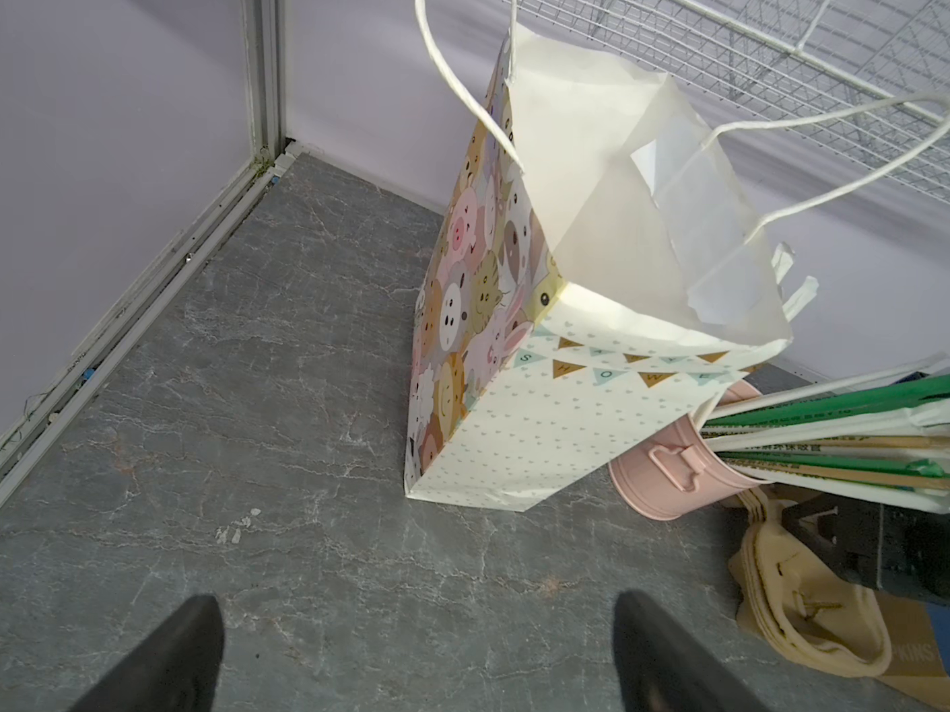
> What forward distance along the gripper's axis separates the fingertips from the gift bag at pixel (600, 305)?
approximately 4.4 in
> How far must the end effector travel sideways and vertically to aim directly at the gift bag at pixel (600, 305)?
3.1 in to the right and 1.0 in up
